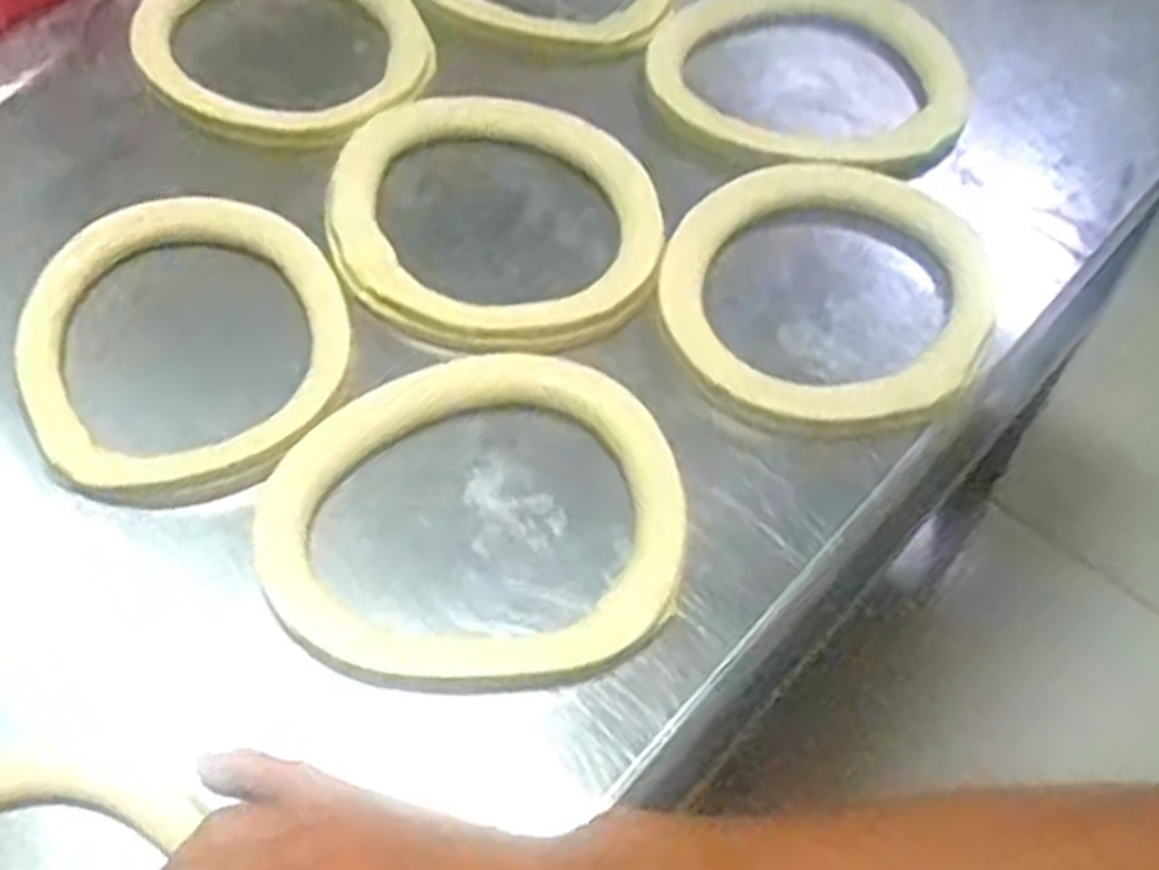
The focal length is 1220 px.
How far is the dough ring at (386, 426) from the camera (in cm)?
51.5
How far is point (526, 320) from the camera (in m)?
0.603
